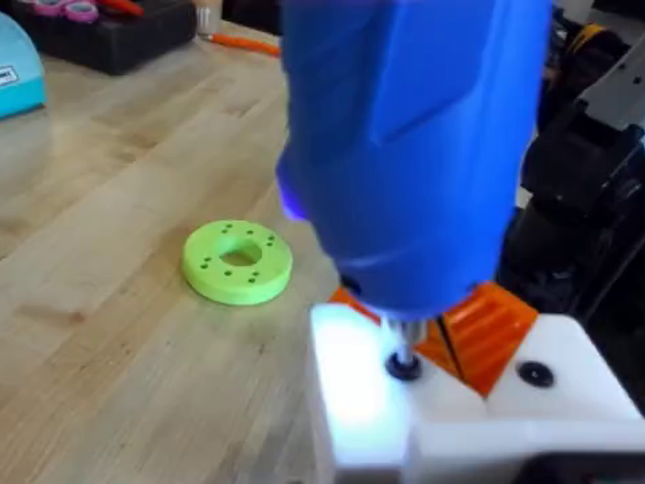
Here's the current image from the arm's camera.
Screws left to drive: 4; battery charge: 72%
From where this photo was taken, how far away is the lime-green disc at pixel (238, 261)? 39.9 cm
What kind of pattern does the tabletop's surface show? Wood grain
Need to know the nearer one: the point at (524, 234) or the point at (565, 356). The point at (565, 356)
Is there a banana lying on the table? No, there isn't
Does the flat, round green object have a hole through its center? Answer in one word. Yes
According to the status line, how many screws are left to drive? 4 screws
